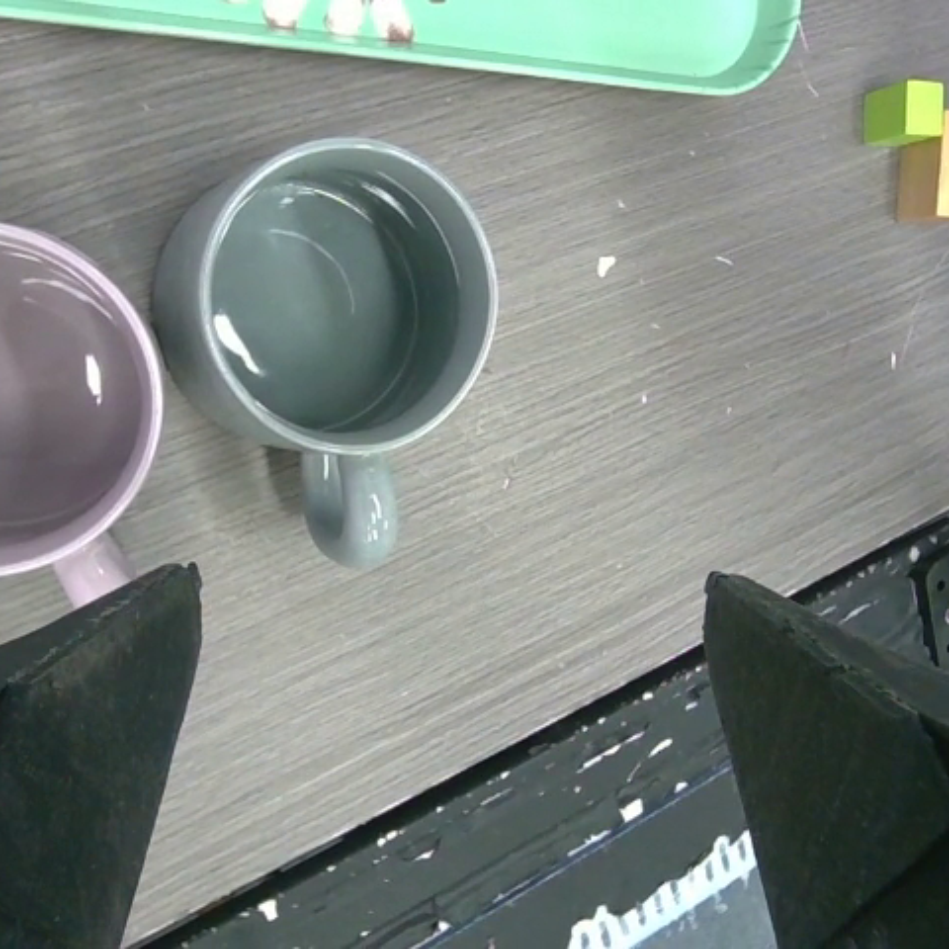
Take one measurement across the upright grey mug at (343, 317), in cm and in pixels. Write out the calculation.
True span ≈ 9.1 cm
Opposite edges: (224, 182), (438, 426)
Apparent span = √((438 − 224)² + (426 − 182)²) = 325 px
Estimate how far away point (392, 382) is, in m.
0.334
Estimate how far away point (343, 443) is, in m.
0.251
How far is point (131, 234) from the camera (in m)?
0.298
